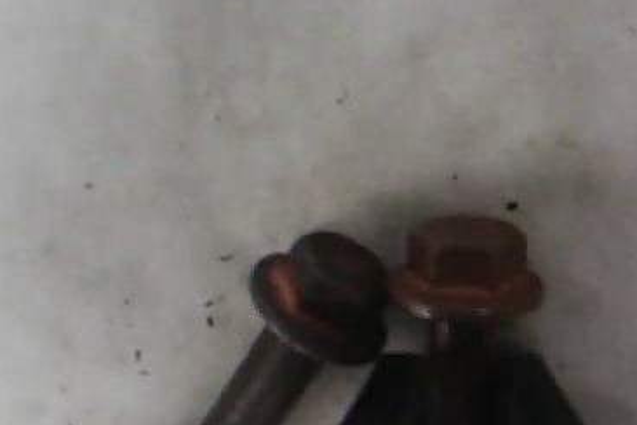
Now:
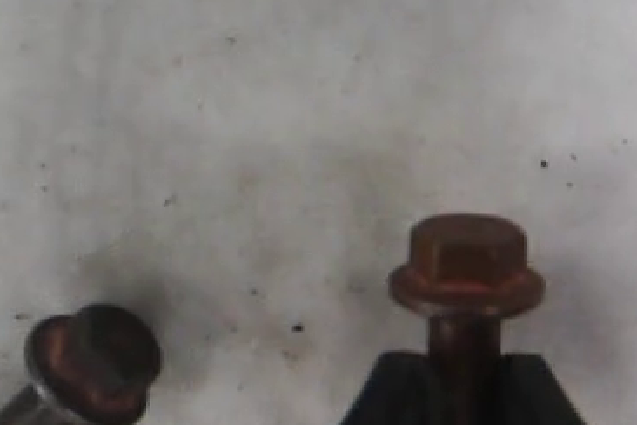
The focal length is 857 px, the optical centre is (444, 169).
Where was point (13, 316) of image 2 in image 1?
[218, 259]
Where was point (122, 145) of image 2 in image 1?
[281, 51]
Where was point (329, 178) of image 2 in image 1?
[506, 26]
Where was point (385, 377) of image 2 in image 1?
on the gripper
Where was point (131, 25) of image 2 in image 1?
out of view
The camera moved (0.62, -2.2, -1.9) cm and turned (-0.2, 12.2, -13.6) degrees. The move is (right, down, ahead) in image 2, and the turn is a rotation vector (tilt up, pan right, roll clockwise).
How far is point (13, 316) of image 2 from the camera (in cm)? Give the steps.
Match in image 1: (218, 259)
Lens distortion: small
Corrected for the turn = (218, 259) rotated by (0.2, -12.2, 13.6) degrees = (-7, 180)
Shift in y = 180 - 316 = -136 px
Pixels from centre = 180 - 169 = 11 px
Depth = (focal length * move down - pixels from centre * move ahead) / shift = (857 * (-2.2) - 11 * (-1.9)) / (-136) = (-1885.4 - (-20.9)) / (-136) = -1864.5 / (-136) = 13.7 cm
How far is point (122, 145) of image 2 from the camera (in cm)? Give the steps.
Match in image 1: (281, 51)
Lens distortion: small
Corrected for the turn = (281, 51) rotated by (0.2, -12.2, 13.6) degrees = (118, -19)
Shift in y = -19 - 145 = -164 px
Pixels from centre = -19 - 169 = -188 px
Depth = (focal length * move down - pixels from centre * move ahead) / shift = (857 * (-2.2) - (-188) * (-1.9)) / (-164) = (-1885.4 - 357.2) / (-164) = -2242.6 / (-164) = 13.7 cm
